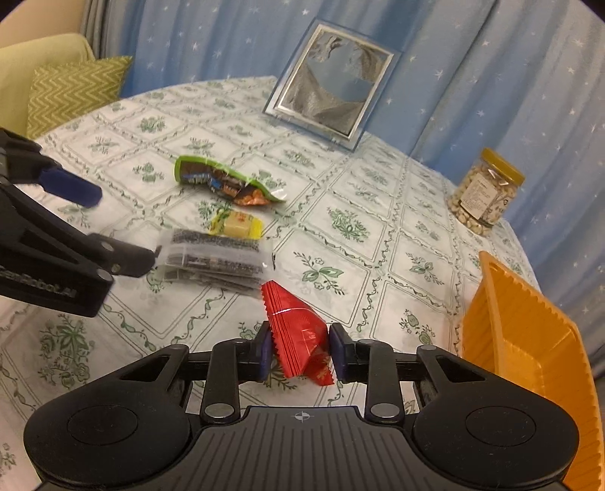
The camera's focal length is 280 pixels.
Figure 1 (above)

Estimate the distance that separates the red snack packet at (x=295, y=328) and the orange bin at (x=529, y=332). about 302 millimeters
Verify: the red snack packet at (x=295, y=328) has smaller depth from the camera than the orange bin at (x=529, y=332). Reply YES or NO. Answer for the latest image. YES
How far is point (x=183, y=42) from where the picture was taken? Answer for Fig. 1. about 692 millimeters
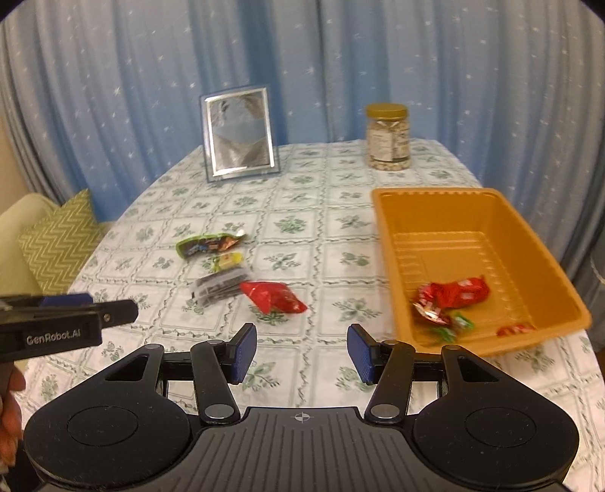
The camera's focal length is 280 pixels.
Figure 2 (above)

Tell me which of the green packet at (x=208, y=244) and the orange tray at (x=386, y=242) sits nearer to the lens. the orange tray
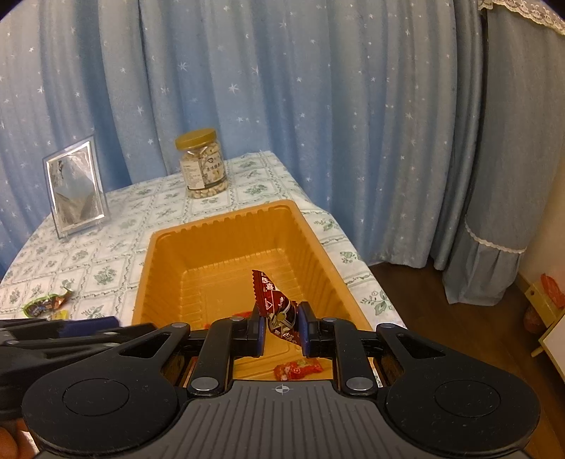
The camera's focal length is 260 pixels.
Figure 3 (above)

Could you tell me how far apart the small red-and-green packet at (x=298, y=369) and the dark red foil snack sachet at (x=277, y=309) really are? about 127 millimeters
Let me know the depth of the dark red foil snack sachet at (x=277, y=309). about 125 millimeters
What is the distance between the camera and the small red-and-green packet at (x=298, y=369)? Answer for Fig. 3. about 220 millimeters
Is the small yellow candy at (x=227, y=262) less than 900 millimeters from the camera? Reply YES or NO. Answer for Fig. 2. YES
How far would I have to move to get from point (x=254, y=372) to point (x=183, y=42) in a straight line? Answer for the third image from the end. about 1069 millimeters
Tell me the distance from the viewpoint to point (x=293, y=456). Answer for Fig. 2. about 44 millimeters
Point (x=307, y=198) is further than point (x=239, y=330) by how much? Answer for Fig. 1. about 132 millimeters
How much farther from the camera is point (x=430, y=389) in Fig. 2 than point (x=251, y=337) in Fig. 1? 45 millimeters
